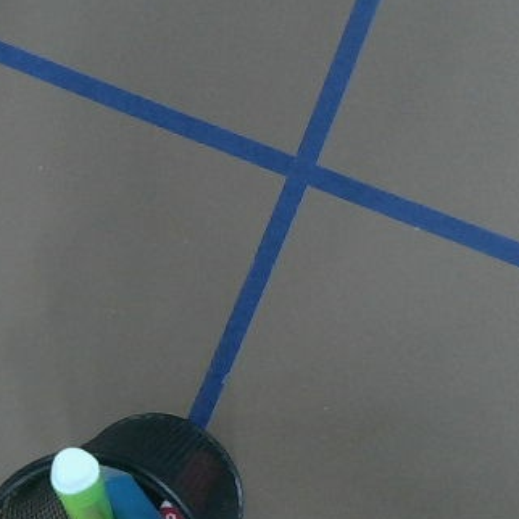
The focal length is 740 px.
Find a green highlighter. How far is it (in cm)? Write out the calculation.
Position in the image: (76, 477)
Edges: (61, 501), (103, 489)
Size in pixels = sqrt((103 - 61)**2 + (501 - 489)**2) = 44 px
Physical size ~ 1.4 cm
Depth = focal length * physical size / size in pixels = 740 * 1.4 / 44 = 23.5 cm
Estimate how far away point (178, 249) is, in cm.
34.6
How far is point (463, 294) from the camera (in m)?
0.326
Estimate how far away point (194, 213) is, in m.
0.344
